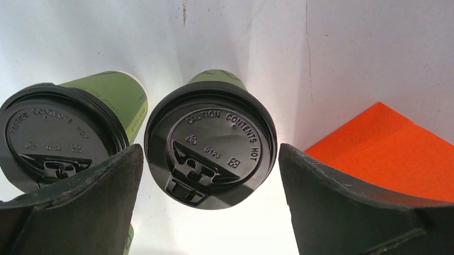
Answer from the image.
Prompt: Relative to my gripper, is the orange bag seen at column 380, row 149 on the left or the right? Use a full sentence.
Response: In the photo, the orange bag seen at column 380, row 149 is found to the right of the gripper.

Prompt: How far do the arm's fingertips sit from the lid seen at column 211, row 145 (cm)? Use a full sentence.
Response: The gap from the gripper tips to the lid seen at column 211, row 145 is around 0.2 cm.

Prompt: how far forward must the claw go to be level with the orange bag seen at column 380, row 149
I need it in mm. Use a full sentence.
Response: The approach depth from the fingertips to the orange bag seen at column 380, row 149 is about 33 mm.

